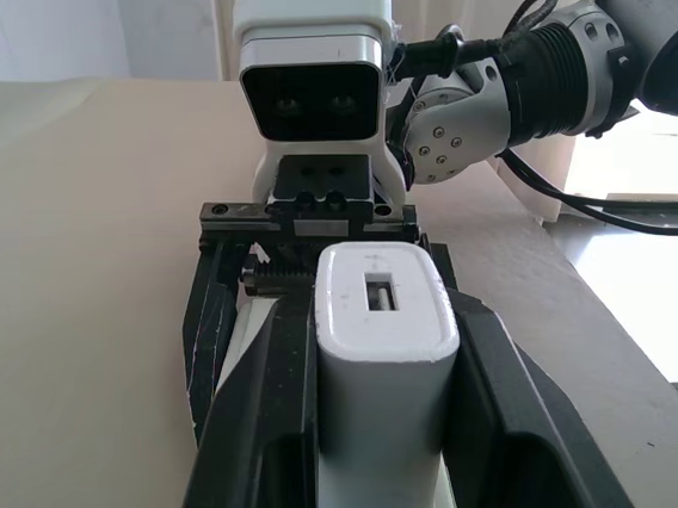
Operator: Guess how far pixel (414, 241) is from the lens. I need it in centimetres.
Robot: 16.6 centimetres from the camera.
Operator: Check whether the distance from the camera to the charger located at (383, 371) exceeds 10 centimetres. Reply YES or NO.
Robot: NO
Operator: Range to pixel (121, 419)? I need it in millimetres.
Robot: About 154 millimetres from the camera.
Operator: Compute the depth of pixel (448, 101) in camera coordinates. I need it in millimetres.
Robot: Roughly 240 millimetres.
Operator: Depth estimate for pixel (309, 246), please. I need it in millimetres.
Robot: About 169 millimetres.
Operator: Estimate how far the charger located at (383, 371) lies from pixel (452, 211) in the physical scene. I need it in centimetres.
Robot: Close to 24.5 centimetres.
